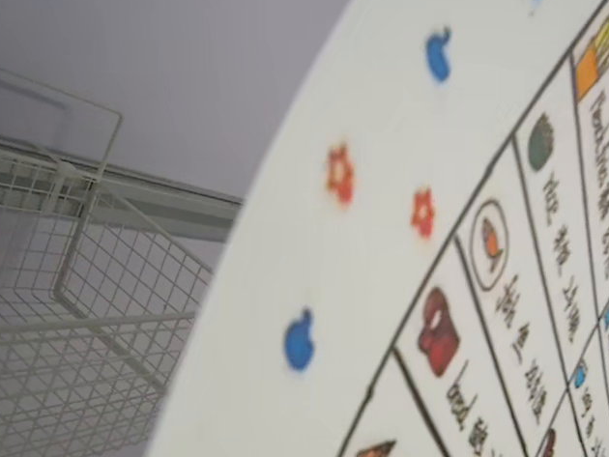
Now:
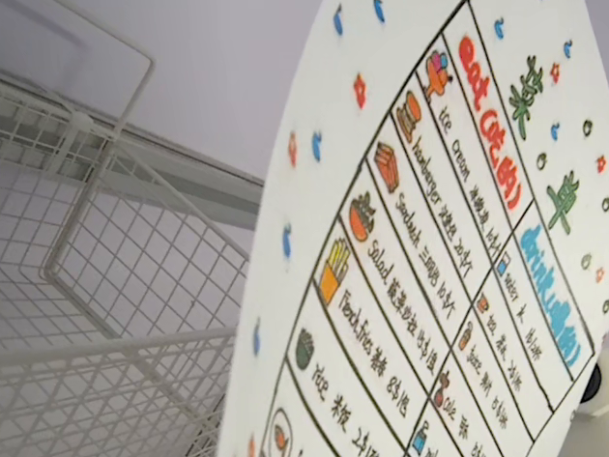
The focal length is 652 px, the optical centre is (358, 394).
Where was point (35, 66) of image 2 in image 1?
[27, 130]
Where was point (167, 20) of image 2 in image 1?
[135, 79]
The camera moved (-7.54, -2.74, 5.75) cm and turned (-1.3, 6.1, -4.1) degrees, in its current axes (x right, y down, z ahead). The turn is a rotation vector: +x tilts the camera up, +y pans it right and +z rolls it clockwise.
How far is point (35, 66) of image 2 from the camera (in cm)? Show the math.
In image 1: (27, 130)
Lens distortion: small, but non-square pixels can throw off triangulation
Depth ~ 30.6 cm
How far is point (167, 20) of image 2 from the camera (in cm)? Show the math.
In image 1: (135, 79)
Lens distortion: small, but non-square pixels can throw off triangulation
Depth ~ 35.5 cm
